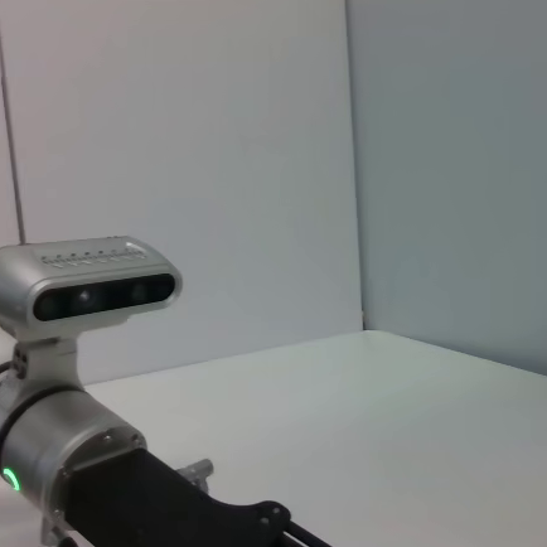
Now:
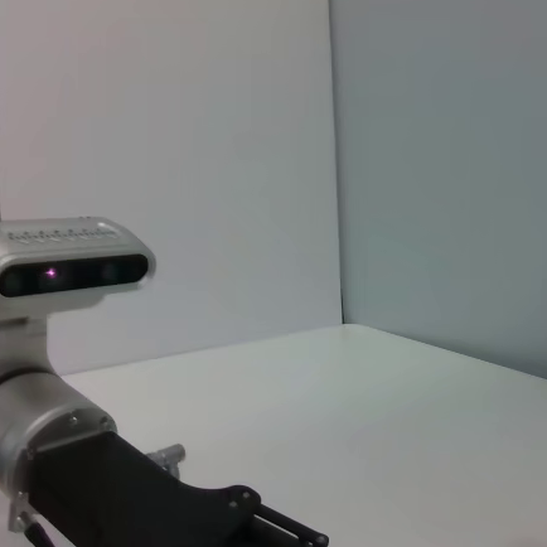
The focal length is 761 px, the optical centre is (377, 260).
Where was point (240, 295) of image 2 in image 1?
[260, 303]
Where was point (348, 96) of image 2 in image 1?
[366, 102]
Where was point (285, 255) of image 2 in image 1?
[305, 262]
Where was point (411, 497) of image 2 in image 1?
[438, 503]
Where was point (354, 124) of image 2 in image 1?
[372, 130]
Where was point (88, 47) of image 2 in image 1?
[108, 58]
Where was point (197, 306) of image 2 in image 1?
[218, 315]
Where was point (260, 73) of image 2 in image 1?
[277, 81]
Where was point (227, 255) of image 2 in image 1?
[247, 263]
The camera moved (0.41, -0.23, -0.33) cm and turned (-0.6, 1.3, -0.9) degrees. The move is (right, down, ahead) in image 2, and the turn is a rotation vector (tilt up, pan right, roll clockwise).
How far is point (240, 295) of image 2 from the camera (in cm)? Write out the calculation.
In image 1: (260, 303)
Lens distortion: small
With the camera's turn undone = (260, 303) rotated by (0.6, -1.3, 0.9) degrees = (242, 293)
Parallax in x = 242 − 240 = 2 px, too small to triangulate
Depth by eye ≈ 93.8 cm
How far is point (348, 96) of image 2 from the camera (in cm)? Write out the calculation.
In image 1: (366, 102)
Lens distortion: small
With the camera's turn undone = (366, 102) rotated by (0.6, -1.3, 0.9) degrees = (351, 93)
Parallax in x = 351 − 348 = 3 px, too small to triangulate
Depth by eye ≈ 96.1 cm
